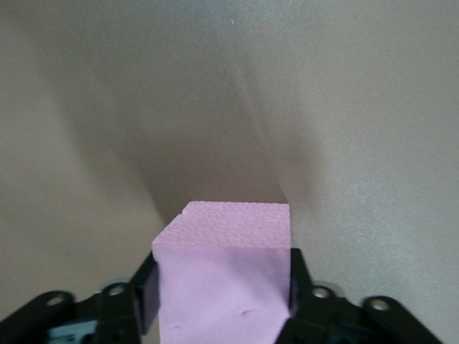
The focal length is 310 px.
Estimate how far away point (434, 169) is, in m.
0.170
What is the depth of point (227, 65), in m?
0.174
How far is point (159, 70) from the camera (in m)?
0.178
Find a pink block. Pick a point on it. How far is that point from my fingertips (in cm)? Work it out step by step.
Where the fingertips would meet: pixel (227, 272), depth: about 16.4 cm
Pink block: pixel (222, 255), depth: about 13.2 cm
Forward = object depth - fingertip depth = 13.2 - 16.4 = -3.2 cm
Right of the fingertips: about 0.0 cm
Down from the fingertips: about -1.9 cm
Total distance = sqrt(forward^2 + right^2 + down^2) = sqrt((-3.2)^2 + 0.0^2 + (-1.9)^2) = 3.7 cm
